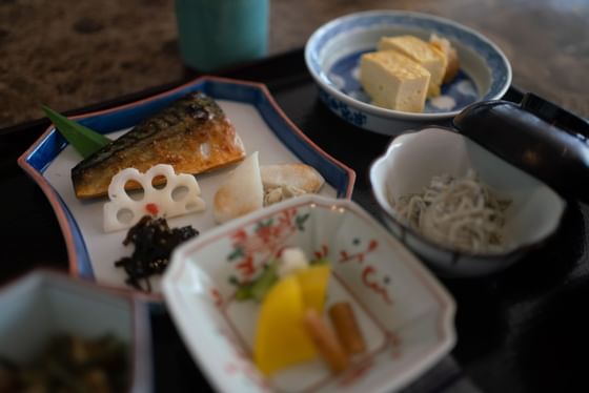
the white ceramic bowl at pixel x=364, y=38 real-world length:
12.8 centimetres.
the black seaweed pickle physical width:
3.2 centimetres.
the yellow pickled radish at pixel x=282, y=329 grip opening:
2.0 centimetres.
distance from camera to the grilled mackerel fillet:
42.5 centimetres.
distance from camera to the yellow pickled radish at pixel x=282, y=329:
32.5 centimetres.
